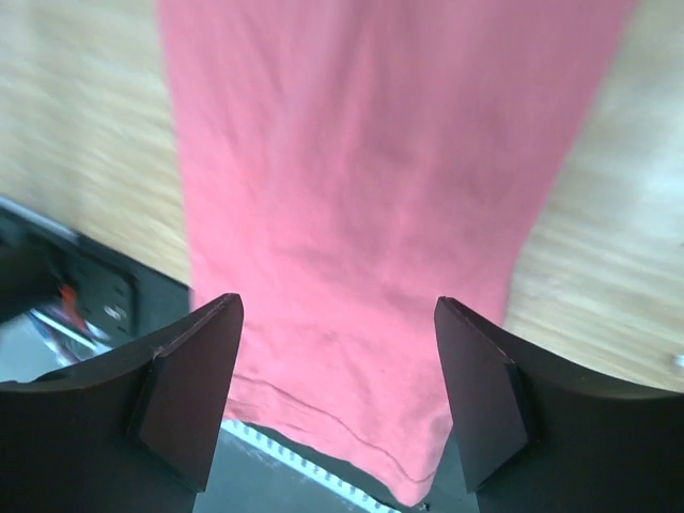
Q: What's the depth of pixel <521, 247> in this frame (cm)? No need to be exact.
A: 20cm
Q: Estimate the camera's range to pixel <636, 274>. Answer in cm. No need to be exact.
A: 19cm
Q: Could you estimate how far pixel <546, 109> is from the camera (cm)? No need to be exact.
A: 17cm
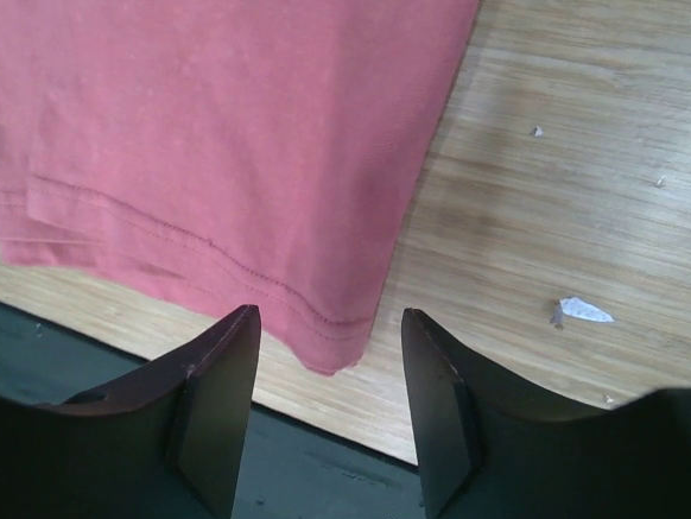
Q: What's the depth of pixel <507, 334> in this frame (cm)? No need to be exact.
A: 17cm
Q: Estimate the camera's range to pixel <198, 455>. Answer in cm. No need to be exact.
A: 9cm
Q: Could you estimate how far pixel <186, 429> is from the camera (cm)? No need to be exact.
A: 8cm
